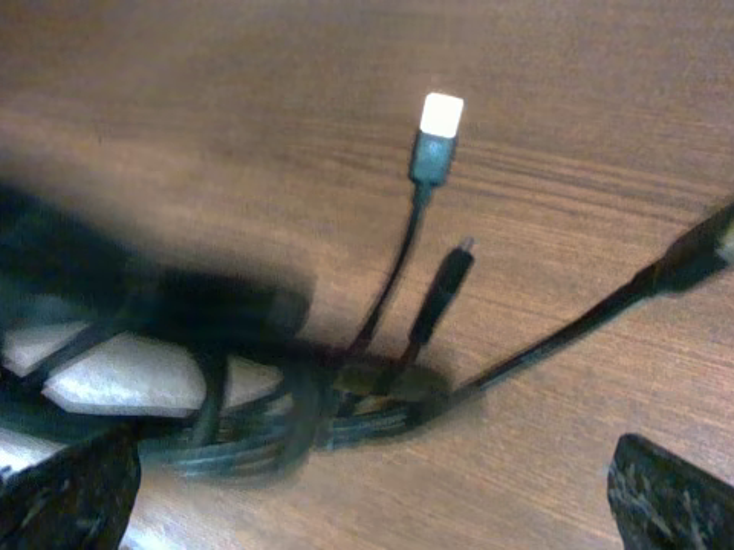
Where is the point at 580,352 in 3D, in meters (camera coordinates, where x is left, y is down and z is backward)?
(-0.126, 0.046, -0.290)

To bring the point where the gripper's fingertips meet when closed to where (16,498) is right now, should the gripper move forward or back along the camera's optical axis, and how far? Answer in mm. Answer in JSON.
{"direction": "back", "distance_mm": 29}

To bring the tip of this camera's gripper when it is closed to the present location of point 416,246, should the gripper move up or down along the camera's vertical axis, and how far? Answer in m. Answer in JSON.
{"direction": "up", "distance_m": 0.054}

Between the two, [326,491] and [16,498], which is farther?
[326,491]

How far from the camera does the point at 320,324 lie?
351 millimetres

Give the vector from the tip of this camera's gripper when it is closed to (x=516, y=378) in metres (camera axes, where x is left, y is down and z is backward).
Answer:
(-0.089, 0.028, -0.204)

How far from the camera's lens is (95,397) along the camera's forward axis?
400mm

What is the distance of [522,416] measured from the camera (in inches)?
11.51

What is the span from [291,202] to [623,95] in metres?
0.243

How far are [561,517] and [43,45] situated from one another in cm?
65.8

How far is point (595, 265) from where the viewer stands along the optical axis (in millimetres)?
300

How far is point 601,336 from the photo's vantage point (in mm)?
289

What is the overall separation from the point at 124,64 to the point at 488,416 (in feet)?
1.536

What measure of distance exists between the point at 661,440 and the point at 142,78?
51.2 centimetres

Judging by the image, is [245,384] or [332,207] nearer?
[245,384]

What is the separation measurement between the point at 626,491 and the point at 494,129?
295mm

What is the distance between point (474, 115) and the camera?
1.155 feet

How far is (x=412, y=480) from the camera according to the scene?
30.4cm

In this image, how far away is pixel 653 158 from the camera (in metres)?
0.304

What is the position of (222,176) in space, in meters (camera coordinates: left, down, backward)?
(0.119, -0.082, -0.413)

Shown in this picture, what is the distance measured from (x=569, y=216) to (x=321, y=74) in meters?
0.229

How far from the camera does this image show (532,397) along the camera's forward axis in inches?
11.53

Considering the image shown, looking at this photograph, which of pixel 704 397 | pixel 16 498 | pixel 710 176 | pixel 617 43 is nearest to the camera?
pixel 16 498

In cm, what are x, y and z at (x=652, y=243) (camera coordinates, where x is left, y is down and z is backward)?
(-17.1, -1.9, -29.2)

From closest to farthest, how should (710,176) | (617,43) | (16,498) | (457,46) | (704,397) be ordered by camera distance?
1. (16,498)
2. (704,397)
3. (710,176)
4. (617,43)
5. (457,46)

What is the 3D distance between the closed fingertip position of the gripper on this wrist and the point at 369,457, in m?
0.236
